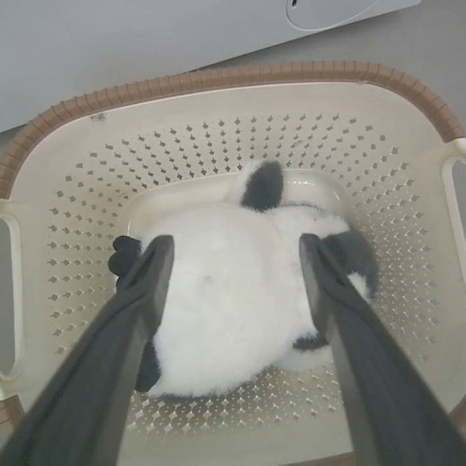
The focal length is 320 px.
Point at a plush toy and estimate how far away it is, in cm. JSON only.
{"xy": [235, 329], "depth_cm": 20.6}
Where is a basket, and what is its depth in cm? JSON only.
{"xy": [345, 118], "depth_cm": 23.9}
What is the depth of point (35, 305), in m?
0.22
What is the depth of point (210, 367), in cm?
20.6
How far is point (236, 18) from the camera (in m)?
0.28
